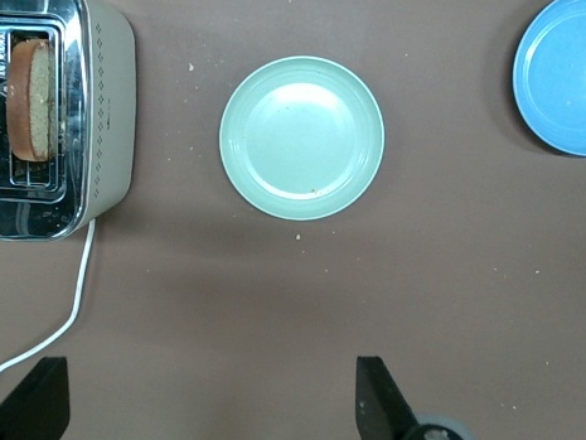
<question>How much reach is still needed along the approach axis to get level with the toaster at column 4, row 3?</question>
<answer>about 0.275 meters</answer>
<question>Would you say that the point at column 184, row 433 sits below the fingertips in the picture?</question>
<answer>yes</answer>
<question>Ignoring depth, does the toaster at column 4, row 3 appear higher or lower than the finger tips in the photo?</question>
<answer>higher</answer>
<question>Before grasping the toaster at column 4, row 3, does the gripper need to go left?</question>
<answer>yes</answer>
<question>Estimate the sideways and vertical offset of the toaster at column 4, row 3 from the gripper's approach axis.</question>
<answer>left by 0.199 meters and up by 0.194 meters</answer>
